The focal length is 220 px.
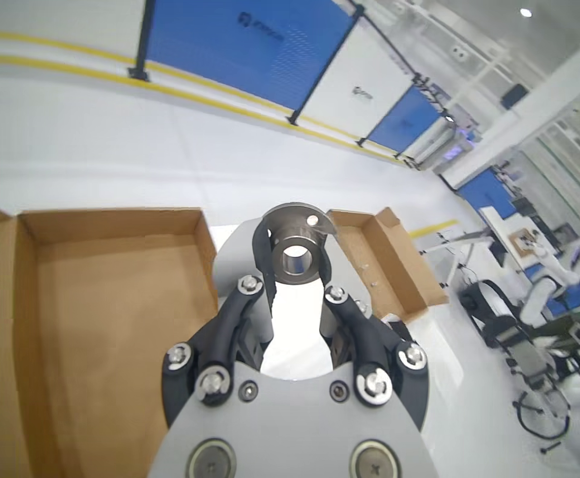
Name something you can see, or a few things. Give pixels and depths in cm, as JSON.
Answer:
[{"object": "flanged bushing", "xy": [297, 254], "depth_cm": 13.6}]

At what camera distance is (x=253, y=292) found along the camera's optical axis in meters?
0.09

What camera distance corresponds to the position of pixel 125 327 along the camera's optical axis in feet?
0.92

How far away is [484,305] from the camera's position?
2413 millimetres

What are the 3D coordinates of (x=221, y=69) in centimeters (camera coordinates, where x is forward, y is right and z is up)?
(164.9, -53.6, 134.4)

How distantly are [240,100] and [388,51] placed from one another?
173.0 cm

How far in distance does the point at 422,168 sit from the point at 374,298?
5.40 m

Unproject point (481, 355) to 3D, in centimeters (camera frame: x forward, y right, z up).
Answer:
(212.9, 202.4, -121.4)

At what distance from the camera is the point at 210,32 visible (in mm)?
1395

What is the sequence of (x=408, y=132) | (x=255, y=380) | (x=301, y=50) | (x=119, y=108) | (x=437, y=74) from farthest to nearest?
(x=437, y=74) > (x=408, y=132) > (x=301, y=50) > (x=119, y=108) > (x=255, y=380)

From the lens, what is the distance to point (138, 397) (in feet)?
0.82

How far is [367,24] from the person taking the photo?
1.93 meters

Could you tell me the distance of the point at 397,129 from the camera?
11.453 feet

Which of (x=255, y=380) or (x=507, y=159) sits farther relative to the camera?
(x=507, y=159)

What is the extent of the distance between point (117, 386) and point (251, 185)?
4.623 feet

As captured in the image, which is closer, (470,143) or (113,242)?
(113,242)

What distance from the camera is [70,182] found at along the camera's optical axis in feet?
2.97

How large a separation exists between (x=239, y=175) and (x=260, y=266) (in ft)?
5.04
